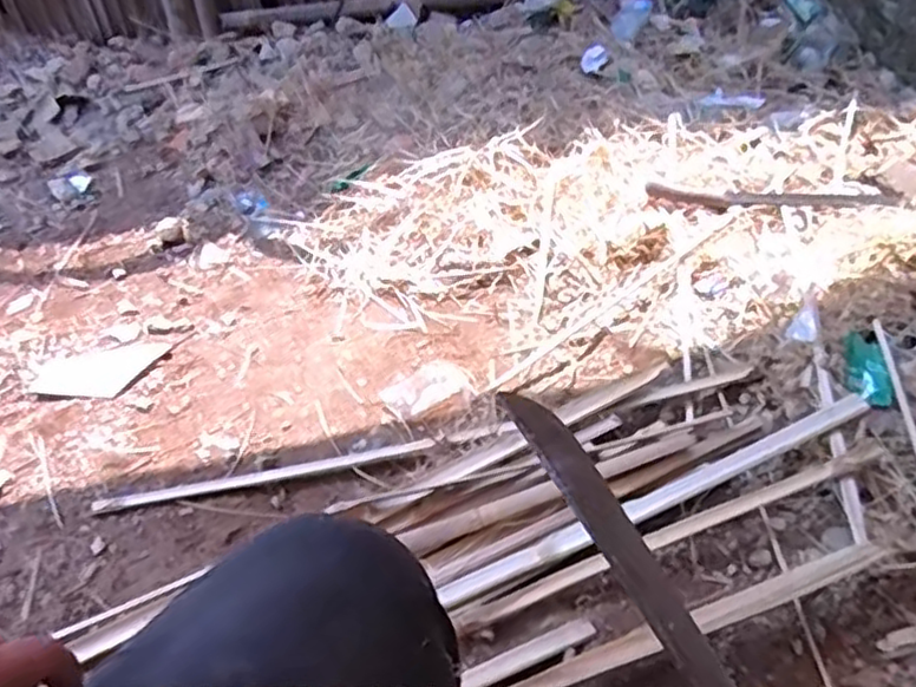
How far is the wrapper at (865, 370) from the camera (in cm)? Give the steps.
Opposite edges: (858, 333), (873, 407)
Physical span ≈ 10.2 cm
Apparent span = √((873 - 858)² + (407 - 333)²) = 76 px
Focal length ≈ 770 px
Depth = focal length × physical span / apparent span = 770 × 10.2 / 76 = 103.3 cm
